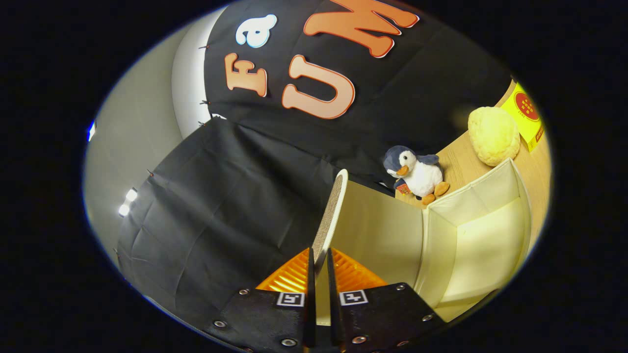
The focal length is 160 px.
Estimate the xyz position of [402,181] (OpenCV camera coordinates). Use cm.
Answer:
(26.4, -0.6, 46.2)

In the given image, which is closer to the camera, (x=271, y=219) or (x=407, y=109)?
(x=407, y=109)

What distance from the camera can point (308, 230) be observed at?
726 millimetres

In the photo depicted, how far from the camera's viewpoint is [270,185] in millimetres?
781

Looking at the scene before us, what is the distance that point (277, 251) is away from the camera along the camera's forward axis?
24.71 inches

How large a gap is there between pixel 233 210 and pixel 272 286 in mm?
686

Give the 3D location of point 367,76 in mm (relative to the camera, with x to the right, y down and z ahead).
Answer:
(162, -408, 405)

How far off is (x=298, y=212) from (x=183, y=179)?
65.6cm

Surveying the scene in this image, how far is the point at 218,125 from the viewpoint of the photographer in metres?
0.87

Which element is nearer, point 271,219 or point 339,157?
point 271,219

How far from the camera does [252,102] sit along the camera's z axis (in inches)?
28.43

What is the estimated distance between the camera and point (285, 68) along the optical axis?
47.3cm

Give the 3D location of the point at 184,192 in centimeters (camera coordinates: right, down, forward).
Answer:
(-67.5, 5.9, 60.0)

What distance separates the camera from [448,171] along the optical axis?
397 millimetres

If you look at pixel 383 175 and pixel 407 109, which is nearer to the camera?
pixel 407 109

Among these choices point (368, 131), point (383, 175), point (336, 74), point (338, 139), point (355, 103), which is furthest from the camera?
point (383, 175)

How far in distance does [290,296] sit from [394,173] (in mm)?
438

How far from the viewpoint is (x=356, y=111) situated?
1.878ft

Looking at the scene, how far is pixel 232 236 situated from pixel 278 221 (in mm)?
231

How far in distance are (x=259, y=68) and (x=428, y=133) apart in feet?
2.56

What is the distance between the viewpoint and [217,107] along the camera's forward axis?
33.35 inches

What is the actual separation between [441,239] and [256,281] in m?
0.68

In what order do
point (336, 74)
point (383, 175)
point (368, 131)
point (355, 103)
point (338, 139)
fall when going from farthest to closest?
1. point (383, 175)
2. point (338, 139)
3. point (368, 131)
4. point (355, 103)
5. point (336, 74)
